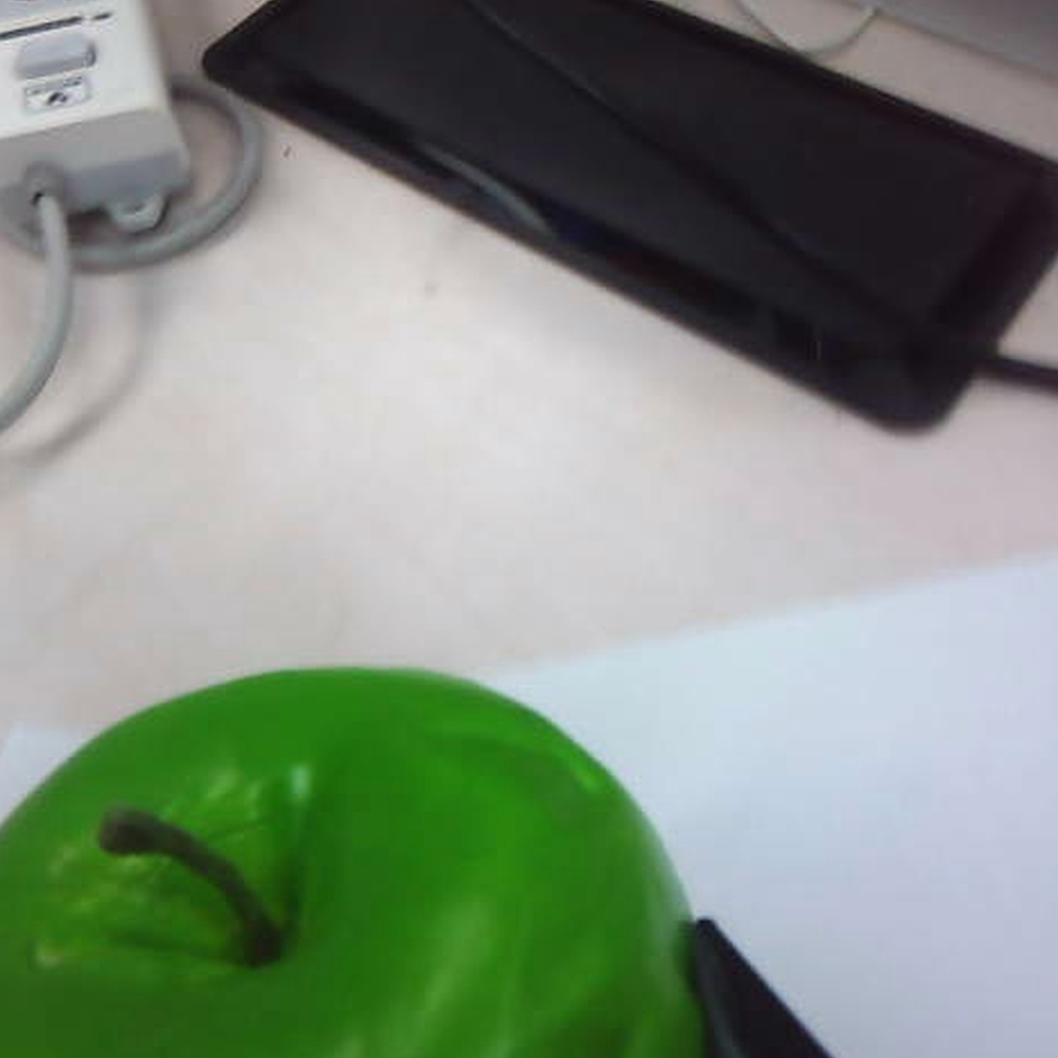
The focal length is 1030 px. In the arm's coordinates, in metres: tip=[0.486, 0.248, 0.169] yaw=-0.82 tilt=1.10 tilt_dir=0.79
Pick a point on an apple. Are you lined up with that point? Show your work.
Apple: at (295, 896)
Going straight down, the gripper lands at: (305, 937)
Offset right in the image ≈ -0.001 m
Offset up in the image ≈ 0.002 m
Image right, in the arm's axes = (cos(yaw), sin(yaw)) = (cos(-0.82), sin(-0.82)) = (0.682, -0.731)
Image up, in the arm's axes = (-sin(yaw), cos(yaw)) = (0.731, 0.682)
Move = offset right * image right + offset up * image up = -0.001 * (0.682, -0.731) + 0.002 * (0.731, 0.682) = (0.001, 0.002) m
New position = tip + move = (0.486, 0.248) + (0.001, 0.002) = (0.487, 0.250) m
Length of the move = sqrt(0.001^2 + 0.002^2) = 0.002 m
Lined up (within 0.02 m)? 0.002 < 0.02, so yes
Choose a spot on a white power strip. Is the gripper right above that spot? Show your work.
White power strip: at (68, 84)
Going straight down, the gripper lands at: (305, 937)
Offset right in the image ≈ -0.094 m
Offset up in the image ≈ 0.237 m
Image right, in the arm's axes = (cos(yaw), sin(yaw)) = (cos(-0.82), sin(-0.82)) = (0.682, -0.731)
Image up, in the arm's axes = (-sin(yaw), cos(yaw)) = (0.731, 0.682)
Move = offset right * image right + offset up * image up = -0.094 * (0.682, -0.731) + 0.237 * (0.731, 0.682) = (0.109, 0.230) m
New position = tip + move = (0.486, 0.248) + (0.109, 0.230) = (0.595, 0.478) m
Length of the move = sqrt(0.109^2 + 0.230^2) = 0.255 m
Lined up (within 0.02 m)? 0.255 >= 0.02, so no
